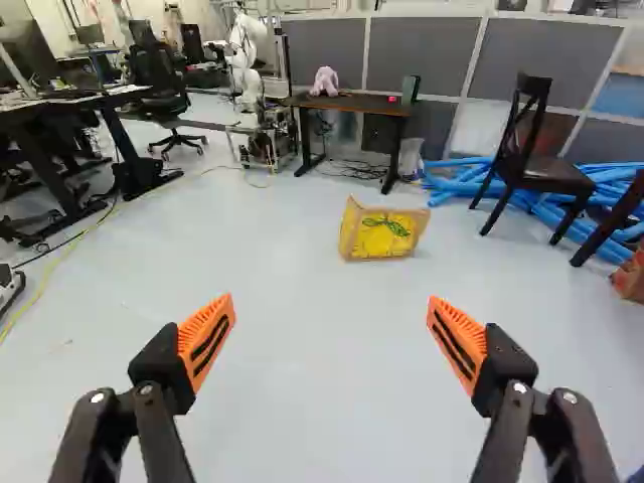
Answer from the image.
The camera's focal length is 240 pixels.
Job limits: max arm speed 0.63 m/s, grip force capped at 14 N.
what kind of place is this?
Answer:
It looks like an indoor lab or workshop with desks and equipment.
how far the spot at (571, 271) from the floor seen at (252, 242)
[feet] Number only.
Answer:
6.3
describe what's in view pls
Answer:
Two orange-tipped gripper fingers point toward a yellow and brown bag on a pale floor, with desks, chairs, blue tubes and a white robot arm behind it.
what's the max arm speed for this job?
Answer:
The max arm speed is 0.63 m/s.
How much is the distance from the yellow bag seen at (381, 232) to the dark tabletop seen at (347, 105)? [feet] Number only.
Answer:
3.5
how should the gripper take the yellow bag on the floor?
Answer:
gently, by its sides
